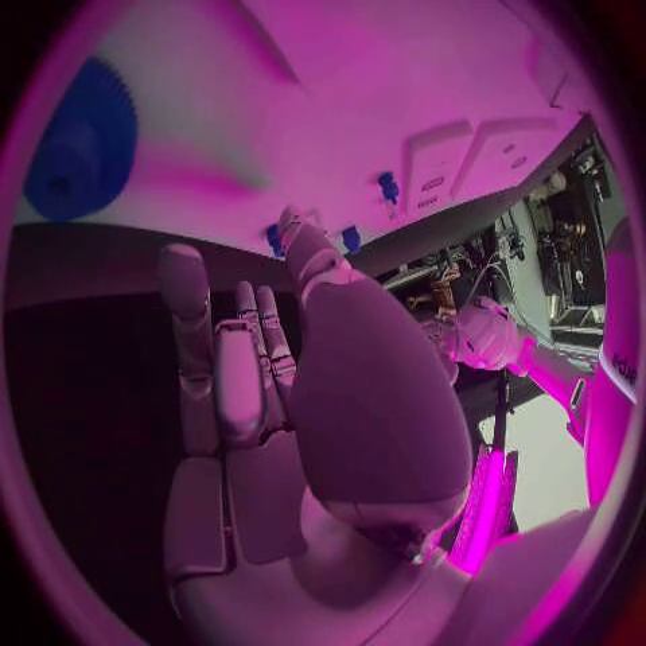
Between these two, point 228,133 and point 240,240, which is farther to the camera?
point 240,240

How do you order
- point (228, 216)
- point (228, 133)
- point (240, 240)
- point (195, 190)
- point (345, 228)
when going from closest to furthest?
point (228, 133) → point (195, 190) → point (228, 216) → point (240, 240) → point (345, 228)

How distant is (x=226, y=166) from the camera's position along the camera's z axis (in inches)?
3.07

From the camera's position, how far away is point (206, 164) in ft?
0.232

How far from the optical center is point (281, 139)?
7.6 cm

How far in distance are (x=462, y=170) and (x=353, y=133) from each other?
12.7cm

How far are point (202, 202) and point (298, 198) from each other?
0.231ft

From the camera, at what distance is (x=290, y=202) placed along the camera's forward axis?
5.10 inches

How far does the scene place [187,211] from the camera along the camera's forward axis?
0.304 feet

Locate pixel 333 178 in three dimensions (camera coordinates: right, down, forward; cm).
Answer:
(1.1, -8.6, 11.9)

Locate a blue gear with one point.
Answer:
[81,141]

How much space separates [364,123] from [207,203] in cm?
10.4

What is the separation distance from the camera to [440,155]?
0.099 meters

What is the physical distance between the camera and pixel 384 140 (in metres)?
0.092

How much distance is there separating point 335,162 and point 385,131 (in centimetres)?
3.7

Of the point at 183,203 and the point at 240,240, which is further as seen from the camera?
the point at 240,240

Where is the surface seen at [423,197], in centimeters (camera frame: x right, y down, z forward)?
(11.3, -10.9, 15.9)

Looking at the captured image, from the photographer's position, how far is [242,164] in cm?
8.2
